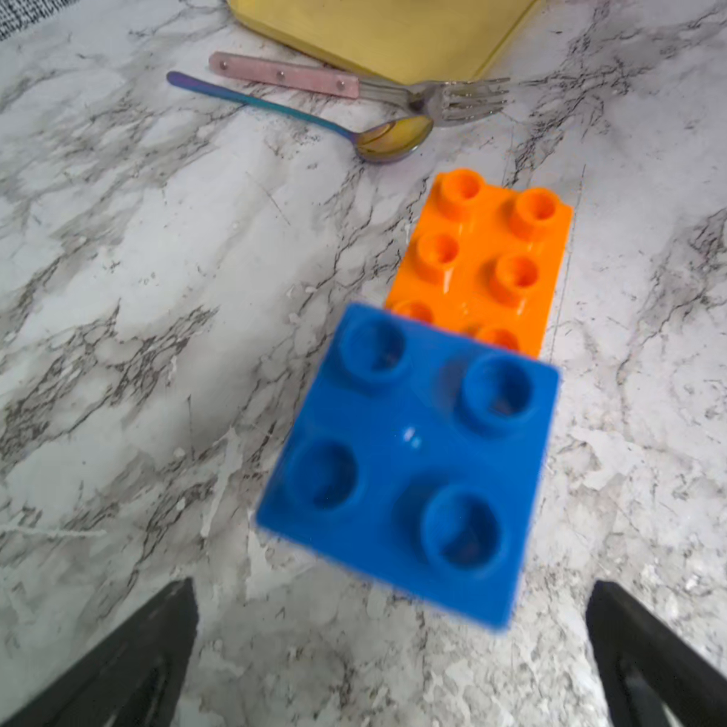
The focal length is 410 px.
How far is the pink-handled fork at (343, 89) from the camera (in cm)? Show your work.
Physical size ≈ 16.7 cm
Edge pixels: (257, 82), (503, 104)
Apparent size = √((503 − 257)² + (104 − 82)²) = 247 px
Distance from the camera = focal length × physical size ÷ apparent size = 410 × 16.7 ÷ 247 = 27.7 cm
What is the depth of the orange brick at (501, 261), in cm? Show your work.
Physical size ≈ 2.9 cm
Edge pixels: (412, 232), (557, 279)
Apparent size = √((557 − 412)² + (279 − 232)²) = 152 px
Distance from the camera = focal length × physical size ÷ apparent size = 410 × 2.9 ÷ 152 = 7.8 cm
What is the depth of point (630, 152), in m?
0.252
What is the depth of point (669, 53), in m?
0.285
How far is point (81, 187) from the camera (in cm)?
24.8
